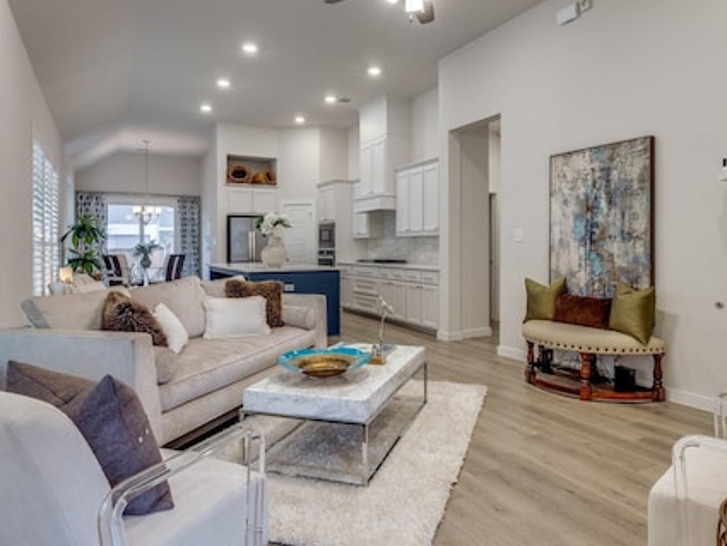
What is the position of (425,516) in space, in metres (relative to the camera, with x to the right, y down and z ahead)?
(0.26, 1.01, 2.04)

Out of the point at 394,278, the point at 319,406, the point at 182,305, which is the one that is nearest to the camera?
the point at 319,406

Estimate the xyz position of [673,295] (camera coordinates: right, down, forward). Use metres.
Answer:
(2.30, 0.16, 3.50)

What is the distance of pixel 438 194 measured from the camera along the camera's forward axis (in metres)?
6.05

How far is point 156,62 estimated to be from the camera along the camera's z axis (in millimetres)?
5872

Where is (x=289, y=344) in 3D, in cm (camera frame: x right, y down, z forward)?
(-54, 52, 357)

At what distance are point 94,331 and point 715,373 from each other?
3957 millimetres

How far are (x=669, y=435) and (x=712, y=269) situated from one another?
1.21 meters

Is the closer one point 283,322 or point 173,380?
point 173,380

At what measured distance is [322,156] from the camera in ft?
29.7

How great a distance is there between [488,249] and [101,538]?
18.1ft

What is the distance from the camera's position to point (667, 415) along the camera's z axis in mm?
3267

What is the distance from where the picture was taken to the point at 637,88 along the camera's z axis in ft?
12.0

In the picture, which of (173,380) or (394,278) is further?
(394,278)

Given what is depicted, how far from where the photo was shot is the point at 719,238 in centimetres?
321

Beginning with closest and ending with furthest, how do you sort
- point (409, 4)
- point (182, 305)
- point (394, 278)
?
point (409, 4) → point (182, 305) → point (394, 278)

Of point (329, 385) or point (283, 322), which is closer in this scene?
point (329, 385)

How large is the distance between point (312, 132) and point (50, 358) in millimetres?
7397

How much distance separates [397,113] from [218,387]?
5.60 meters

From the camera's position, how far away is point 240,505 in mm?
1466

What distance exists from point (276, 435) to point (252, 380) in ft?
1.31

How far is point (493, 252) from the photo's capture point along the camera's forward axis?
7.15m

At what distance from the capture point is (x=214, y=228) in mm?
9269
